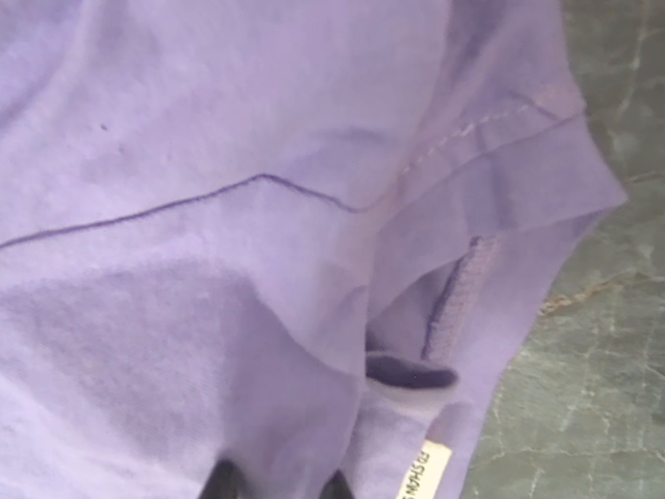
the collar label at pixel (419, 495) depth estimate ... 14.6 centimetres
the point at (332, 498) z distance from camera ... 8.4 centimetres
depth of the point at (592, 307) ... 11.9 centimetres
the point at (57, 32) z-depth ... 7.1 centimetres
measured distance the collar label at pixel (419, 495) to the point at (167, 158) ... 12.4 centimetres
